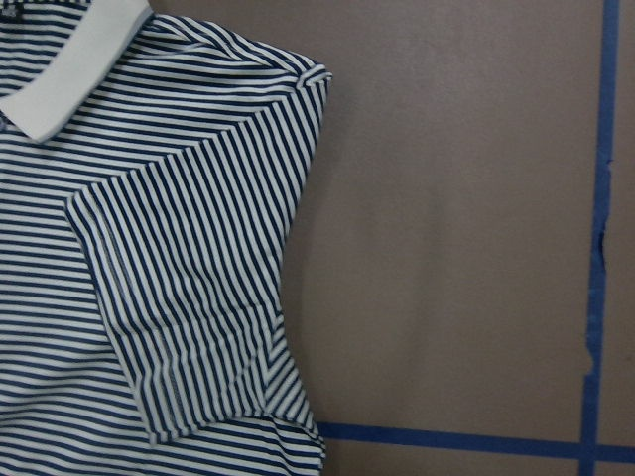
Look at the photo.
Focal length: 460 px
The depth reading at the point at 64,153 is 29 centimetres.
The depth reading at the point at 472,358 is 28 centimetres.
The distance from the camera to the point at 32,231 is 29 centimetres.
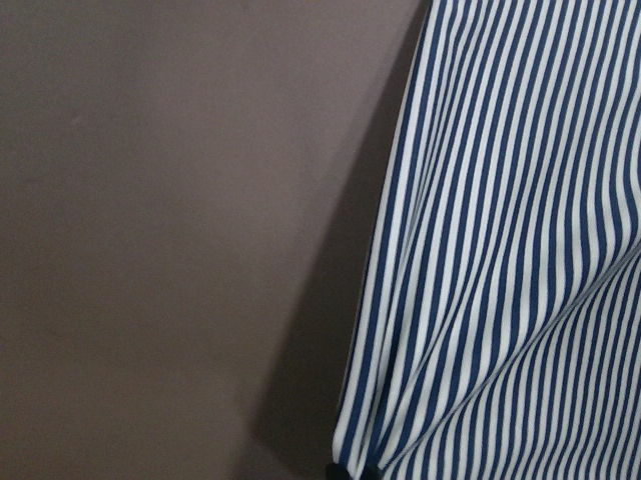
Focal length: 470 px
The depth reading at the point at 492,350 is 19 centimetres.
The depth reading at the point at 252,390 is 21 centimetres.
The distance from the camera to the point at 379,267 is 19 centimetres.
